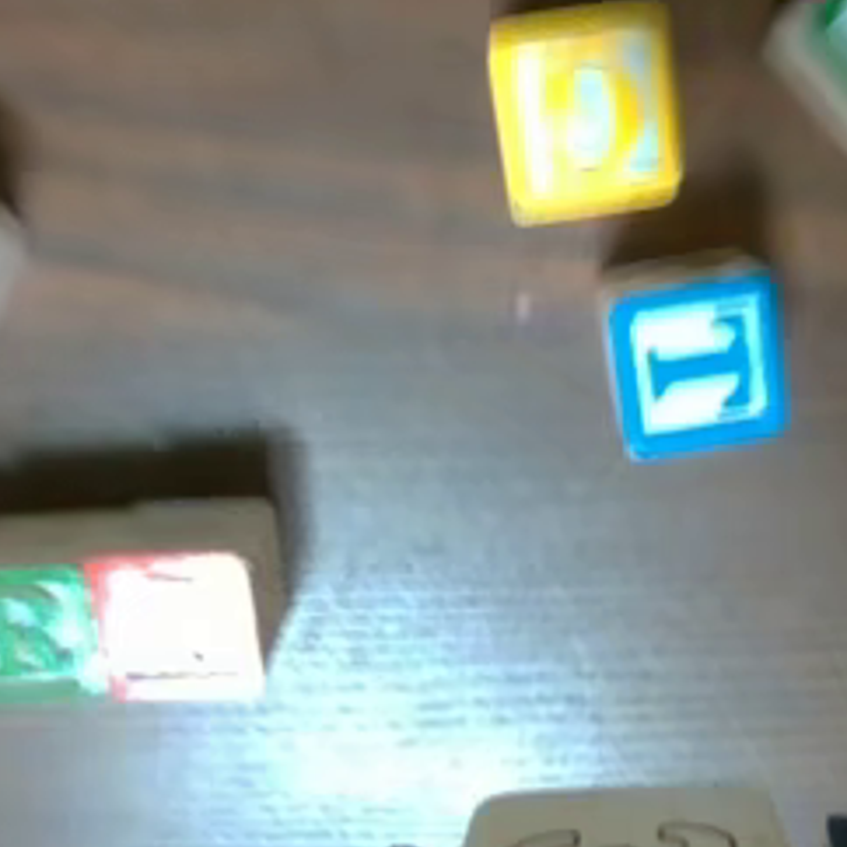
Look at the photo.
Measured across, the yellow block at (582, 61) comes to 3.0cm.
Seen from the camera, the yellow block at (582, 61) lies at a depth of 19.0cm.
